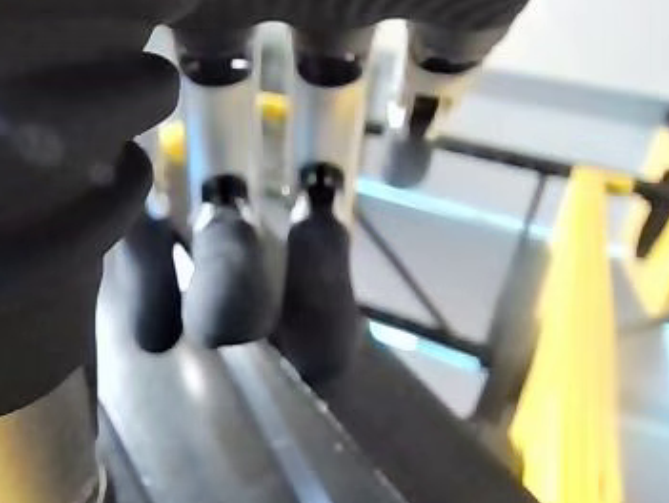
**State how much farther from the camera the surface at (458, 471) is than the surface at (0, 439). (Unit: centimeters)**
The surface at (458, 471) is farther from the camera than the surface at (0, 439) by 5.4 centimetres.

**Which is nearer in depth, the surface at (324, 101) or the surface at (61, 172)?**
Of the surface at (61, 172) and the surface at (324, 101), the one nearer the lens is the surface at (61, 172).

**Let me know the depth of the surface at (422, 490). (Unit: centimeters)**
The photo places the surface at (422, 490) at a depth of 14.7 centimetres.

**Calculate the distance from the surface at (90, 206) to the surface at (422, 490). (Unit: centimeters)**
Measured in 3D, the distance from the surface at (90, 206) to the surface at (422, 490) is 11.1 centimetres.

